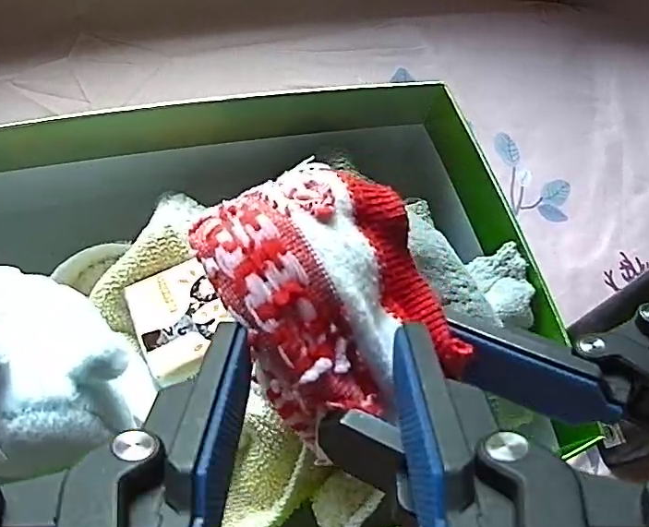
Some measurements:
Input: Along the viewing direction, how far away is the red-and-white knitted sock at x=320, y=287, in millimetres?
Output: That's 122 mm.
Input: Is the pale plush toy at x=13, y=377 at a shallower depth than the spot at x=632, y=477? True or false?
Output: True.
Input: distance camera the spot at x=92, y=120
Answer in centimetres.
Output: It's about 23.9 cm away.
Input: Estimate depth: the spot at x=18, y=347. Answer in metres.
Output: It's 0.158 m away.
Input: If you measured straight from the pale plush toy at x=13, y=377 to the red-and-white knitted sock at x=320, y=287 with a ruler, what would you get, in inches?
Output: Best guess: 4.0 in.
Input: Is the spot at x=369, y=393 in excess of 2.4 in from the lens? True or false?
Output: True.
